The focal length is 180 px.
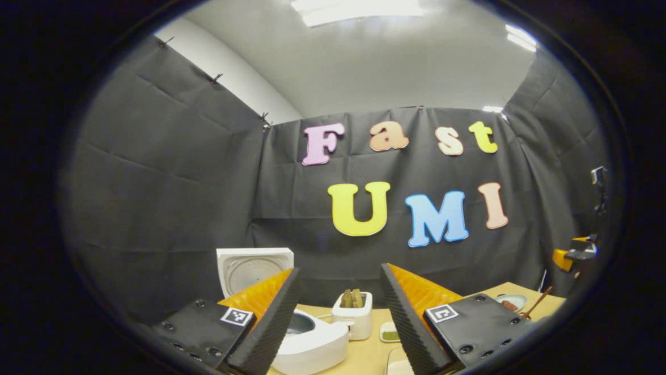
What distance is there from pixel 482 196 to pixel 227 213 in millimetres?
1526

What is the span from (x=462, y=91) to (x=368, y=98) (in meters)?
1.57

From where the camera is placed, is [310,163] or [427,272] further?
[310,163]

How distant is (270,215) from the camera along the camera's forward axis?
43.53 inches

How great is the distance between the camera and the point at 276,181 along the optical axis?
3.941ft

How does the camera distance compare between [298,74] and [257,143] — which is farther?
[298,74]

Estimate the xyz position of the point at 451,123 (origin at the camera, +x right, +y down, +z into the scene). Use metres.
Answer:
(0.810, -0.502, 0.975)

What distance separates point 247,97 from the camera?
6.098ft

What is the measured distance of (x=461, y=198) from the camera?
0.82 m

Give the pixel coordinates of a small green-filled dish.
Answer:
[391,335]

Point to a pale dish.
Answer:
(397,370)

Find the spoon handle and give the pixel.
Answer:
(544, 295)

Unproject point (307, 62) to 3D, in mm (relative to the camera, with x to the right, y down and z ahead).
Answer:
(-364, -1946, 1897)

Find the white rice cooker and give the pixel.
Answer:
(313, 342)

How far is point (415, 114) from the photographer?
3.553 ft

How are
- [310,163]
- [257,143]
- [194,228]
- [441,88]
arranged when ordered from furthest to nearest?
[441,88] → [257,143] → [310,163] → [194,228]

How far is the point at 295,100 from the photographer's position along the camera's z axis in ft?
9.06

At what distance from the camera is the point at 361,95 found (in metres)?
2.51

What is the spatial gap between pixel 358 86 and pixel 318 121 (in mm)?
1599

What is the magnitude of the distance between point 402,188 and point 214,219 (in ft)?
3.56

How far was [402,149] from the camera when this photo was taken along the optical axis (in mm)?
1031
